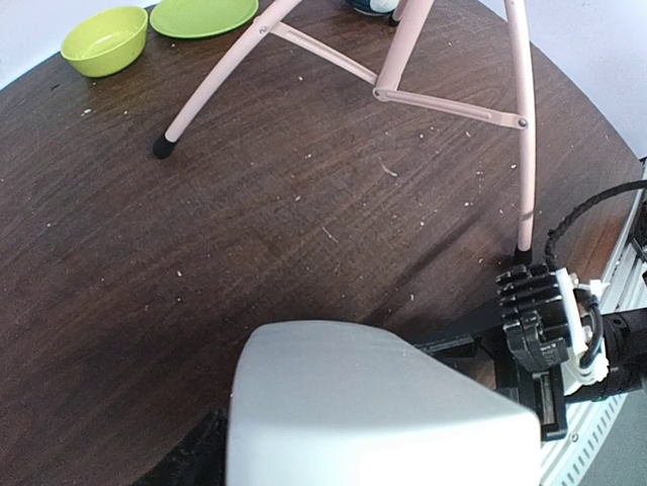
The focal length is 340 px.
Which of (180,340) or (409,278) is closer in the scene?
(180,340)

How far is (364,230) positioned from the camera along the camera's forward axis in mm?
299

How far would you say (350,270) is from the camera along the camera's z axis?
11.17 inches

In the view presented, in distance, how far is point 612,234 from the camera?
1.208ft

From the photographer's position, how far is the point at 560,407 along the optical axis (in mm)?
142

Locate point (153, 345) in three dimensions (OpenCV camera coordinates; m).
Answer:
(-0.140, 0.072, 0.234)

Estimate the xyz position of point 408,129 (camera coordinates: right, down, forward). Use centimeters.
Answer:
(8.5, -13.7, 35.3)

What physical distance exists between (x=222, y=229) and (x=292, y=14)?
0.344 metres

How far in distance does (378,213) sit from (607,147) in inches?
19.03

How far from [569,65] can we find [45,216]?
87.5cm

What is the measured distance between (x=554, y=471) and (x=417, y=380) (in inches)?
12.55

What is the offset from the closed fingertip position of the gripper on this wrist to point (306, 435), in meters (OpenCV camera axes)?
(-0.005, -0.023, -0.043)

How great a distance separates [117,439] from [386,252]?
0.276 metres

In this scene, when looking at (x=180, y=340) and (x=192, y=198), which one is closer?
(x=180, y=340)

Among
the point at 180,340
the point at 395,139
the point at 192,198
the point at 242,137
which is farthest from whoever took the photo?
the point at 395,139

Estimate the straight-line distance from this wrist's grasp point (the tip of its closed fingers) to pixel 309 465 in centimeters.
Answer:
4.9

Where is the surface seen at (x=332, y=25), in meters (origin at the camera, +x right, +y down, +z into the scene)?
(0.000, -0.317, 0.403)

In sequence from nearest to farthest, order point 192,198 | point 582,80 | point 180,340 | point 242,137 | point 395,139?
point 180,340
point 192,198
point 242,137
point 395,139
point 582,80

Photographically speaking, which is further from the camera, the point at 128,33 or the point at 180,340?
the point at 128,33

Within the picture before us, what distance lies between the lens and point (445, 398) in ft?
0.215

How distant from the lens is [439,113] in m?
0.372

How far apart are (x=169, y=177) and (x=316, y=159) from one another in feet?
0.462

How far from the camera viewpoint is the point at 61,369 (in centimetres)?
21.0

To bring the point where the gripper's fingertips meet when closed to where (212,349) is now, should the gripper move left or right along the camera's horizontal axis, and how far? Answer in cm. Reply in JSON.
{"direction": "left", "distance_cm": 9.2}

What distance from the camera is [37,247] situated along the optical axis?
0.238 m

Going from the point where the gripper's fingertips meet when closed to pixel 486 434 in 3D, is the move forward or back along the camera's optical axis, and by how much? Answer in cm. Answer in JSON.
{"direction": "back", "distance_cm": 4.1}

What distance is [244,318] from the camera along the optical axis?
0.837ft
